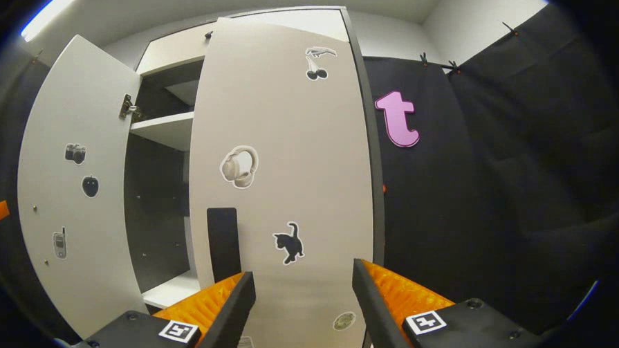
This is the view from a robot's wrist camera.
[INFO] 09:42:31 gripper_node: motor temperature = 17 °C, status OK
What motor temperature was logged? 17 °C
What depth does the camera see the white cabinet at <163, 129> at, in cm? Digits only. 40.7
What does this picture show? A gripper with orange and black fingers faces a pale cabinet decorated with stickers, with one door open.
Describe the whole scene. A tall, pale cabinet with various stickers stands in front of the gripper, and a door on the left is open to show shelves inside. Dark fabric hangs to the right, with a pink letter t on it. The gripper's orange and black fingers reach in from the bottom of the view.
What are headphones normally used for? They are worn over the ears to listen to audio.
